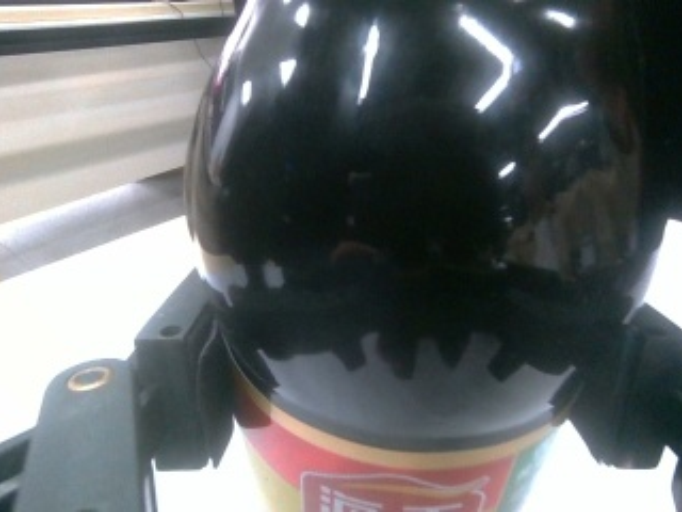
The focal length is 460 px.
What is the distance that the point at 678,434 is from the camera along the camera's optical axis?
71mm

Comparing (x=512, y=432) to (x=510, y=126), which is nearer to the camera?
(x=510, y=126)

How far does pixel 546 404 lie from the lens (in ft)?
0.212

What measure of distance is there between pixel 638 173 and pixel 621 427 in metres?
0.046

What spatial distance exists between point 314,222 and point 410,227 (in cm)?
1.0

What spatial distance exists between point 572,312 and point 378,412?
1.08 inches

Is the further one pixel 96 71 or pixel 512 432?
pixel 96 71

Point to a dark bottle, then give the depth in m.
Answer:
(416,244), 0.048 m

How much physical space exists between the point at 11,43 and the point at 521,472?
1036 millimetres

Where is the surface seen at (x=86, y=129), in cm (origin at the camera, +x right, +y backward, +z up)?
(-72.3, -130.7, 36.1)

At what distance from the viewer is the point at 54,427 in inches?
2.29

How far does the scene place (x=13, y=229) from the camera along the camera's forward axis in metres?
1.603

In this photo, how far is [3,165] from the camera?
1.178 metres

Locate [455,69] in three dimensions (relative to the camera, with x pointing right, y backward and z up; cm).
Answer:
(1.1, -4.4, 1.8)

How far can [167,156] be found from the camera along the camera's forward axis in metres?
1.543

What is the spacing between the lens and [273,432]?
0.075 meters

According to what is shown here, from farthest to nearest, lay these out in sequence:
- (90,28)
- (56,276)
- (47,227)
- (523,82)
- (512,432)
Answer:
(47,227), (90,28), (56,276), (512,432), (523,82)

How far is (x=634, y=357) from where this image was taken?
0.072 meters
